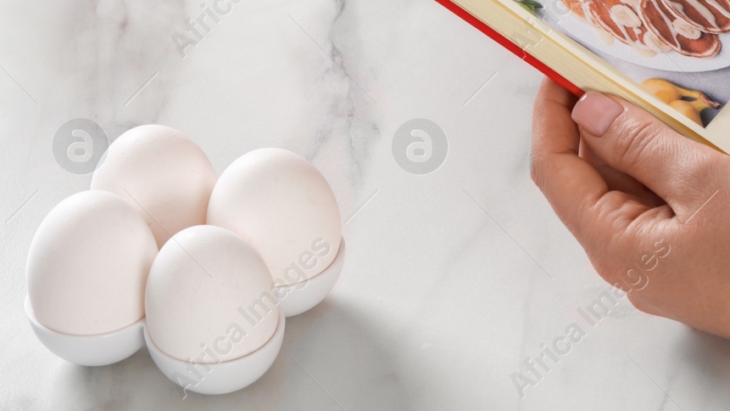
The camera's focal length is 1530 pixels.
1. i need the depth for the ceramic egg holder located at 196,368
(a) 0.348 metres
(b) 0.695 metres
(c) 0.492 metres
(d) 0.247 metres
c
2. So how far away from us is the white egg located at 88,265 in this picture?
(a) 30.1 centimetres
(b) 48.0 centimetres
b
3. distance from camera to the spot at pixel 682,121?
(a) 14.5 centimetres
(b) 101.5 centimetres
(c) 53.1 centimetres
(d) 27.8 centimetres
c
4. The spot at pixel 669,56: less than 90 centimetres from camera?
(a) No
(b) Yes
b
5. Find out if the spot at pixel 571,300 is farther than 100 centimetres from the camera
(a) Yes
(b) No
b
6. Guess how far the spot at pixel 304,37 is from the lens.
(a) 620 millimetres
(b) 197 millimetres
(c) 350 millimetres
a
